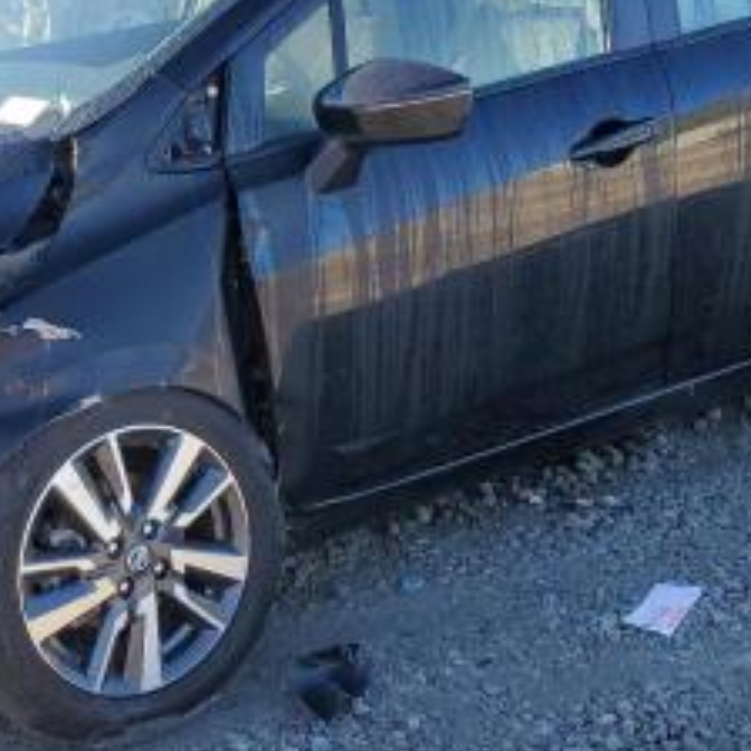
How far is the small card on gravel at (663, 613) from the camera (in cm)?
387.7
